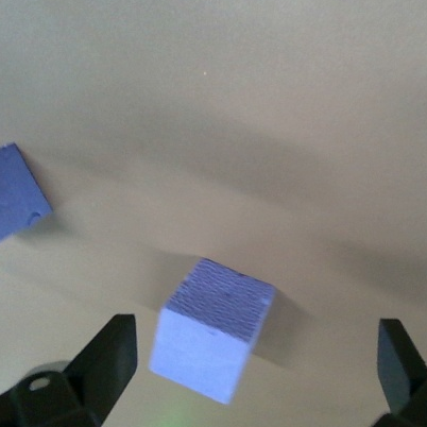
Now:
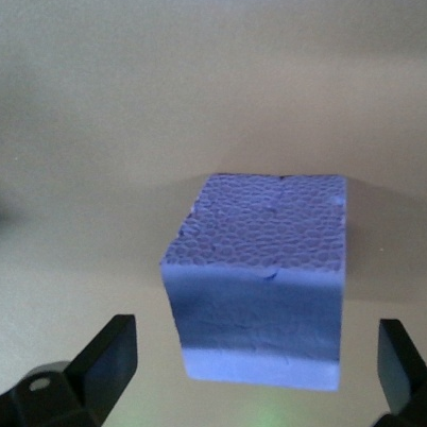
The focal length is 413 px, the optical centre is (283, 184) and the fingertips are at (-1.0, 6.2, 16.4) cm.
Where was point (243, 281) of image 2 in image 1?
[200, 331]
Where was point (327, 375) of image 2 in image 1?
[225, 393]
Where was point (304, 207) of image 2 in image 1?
[245, 300]
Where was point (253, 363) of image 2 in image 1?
[188, 374]
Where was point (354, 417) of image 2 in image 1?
[234, 424]
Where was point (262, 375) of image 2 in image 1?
[190, 383]
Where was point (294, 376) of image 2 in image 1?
[208, 389]
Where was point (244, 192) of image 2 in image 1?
[217, 278]
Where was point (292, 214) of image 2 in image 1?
[238, 301]
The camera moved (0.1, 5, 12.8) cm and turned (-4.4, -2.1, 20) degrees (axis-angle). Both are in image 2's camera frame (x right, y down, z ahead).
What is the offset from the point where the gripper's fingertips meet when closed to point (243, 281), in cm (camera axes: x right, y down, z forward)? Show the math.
Same point in image 1: (200, 331)
Lens distortion: small
With the camera's turn undone = (200, 331) rotated by (4.4, 2.1, -20) degrees = (265, 312)
Disparity in y = 312 - 281 = 31 px
Pixels from centre = 312 - 184 = 128 px
Depth = (focal length * move down - pixels from centre * move ahead) / disparity = (413 * 5 - 128 * 12.8) / 31 = (2065 - 1638.4) / 31 = 426.6 / 31 = 13.8 cm
Right of the camera = (x - centre x) * depth / focal length = (243 - 283) * 13.8 / 413 = -1.3 cm
Down from the camera = (y - centre y) * depth / focal length = (281 - 184) * 13.8 / 413 = 3.2 cm
Offset = (right, down, depth) - fingertips = (-1.3, 3.2, 13.8) - (-1.0, 6.2, 16.4) = (-0.3, -3.0, -2.6) cm
Between the fingers? no
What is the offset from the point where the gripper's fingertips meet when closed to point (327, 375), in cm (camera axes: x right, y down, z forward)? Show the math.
Same point in image 1: (225, 393)
Lens distortion: small, but the point shifts too little to triangulate reliably
Depth: about 14.7 cm
Right of the camera = (x - centre x) * depth / focal length = (327 - 283) * 14.7 / 413 = 1.6 cm
Down from the camera = (y - centre y) * depth / focal length = (375 - 184) * 14.7 / 413 = 6.8 cm
Offset = (right, down, depth) - fingertips = (1.6, 6.8, 14.7) - (-1.0, 6.2, 16.4) = (2.6, 0.6, -1.7) cm
Between the fingers? maybe
